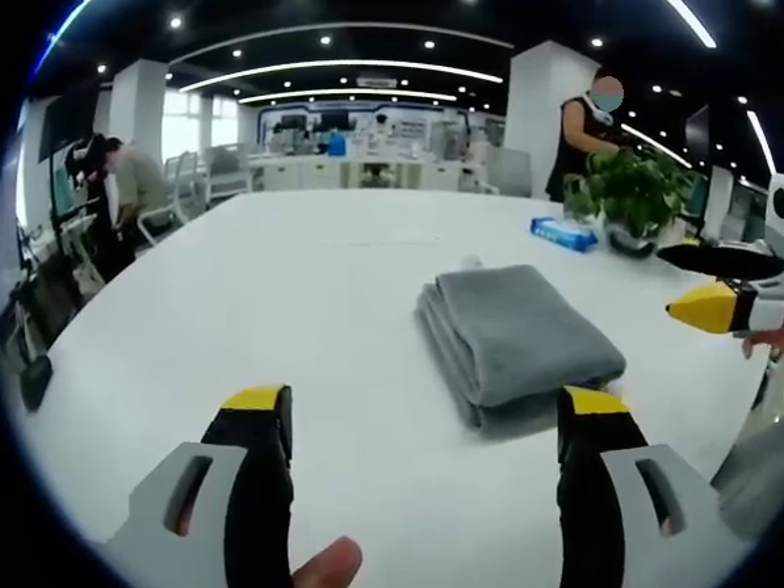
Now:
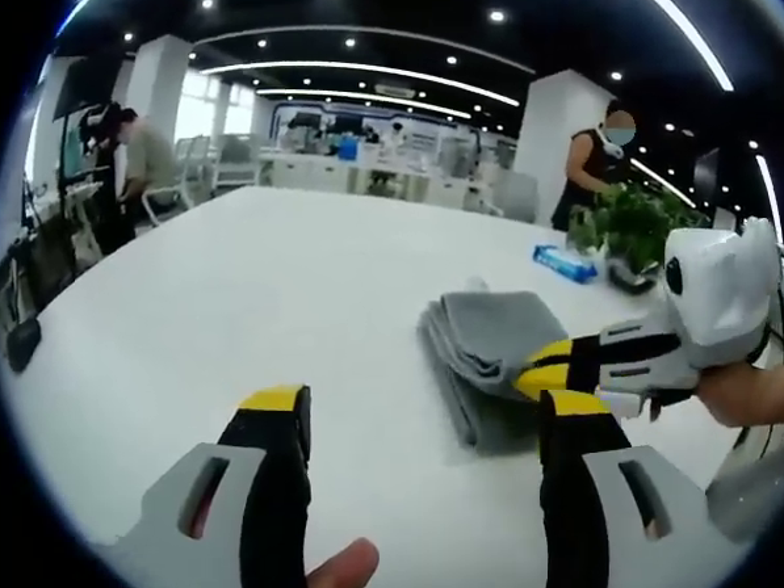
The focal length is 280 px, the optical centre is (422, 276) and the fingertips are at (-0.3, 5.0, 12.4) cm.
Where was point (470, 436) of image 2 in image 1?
[475, 418]
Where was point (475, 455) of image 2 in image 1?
[481, 436]
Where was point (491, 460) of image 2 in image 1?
[498, 440]
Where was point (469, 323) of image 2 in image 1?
[466, 303]
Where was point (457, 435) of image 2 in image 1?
[461, 417]
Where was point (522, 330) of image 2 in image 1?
[520, 305]
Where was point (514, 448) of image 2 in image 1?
[522, 428]
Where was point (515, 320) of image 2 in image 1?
[513, 296]
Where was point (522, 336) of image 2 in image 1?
[521, 311]
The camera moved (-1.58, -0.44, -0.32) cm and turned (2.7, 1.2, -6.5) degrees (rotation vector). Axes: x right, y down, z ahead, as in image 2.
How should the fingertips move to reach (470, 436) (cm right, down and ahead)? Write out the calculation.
Same point in image 1: (475, 418)
Lens distortion: too large to triangulate
Depth ≈ 20.0 cm
Right of the camera ≈ 4.0 cm
Down from the camera ≈ 13.1 cm
From the fingertips = (right, down, depth) − fingertips = (4.0, 13.1, 20.0) − (-0.3, 5.0, 12.4) = (4.3, 8.1, 7.6) cm
Would the fingertips close on that exact spot? no
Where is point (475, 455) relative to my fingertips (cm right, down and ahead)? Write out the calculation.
Same point in image 1: (481, 436)
Lens distortion: too large to triangulate
Depth ≈ 18.3 cm
Right of the camera ≈ 4.2 cm
Down from the camera ≈ 14.0 cm
From the fingertips = (right, down, depth) − fingertips = (4.2, 14.0, 18.3) − (-0.3, 5.0, 12.4) = (4.5, 9.0, 5.9) cm
Would the fingertips close on that exact spot? no
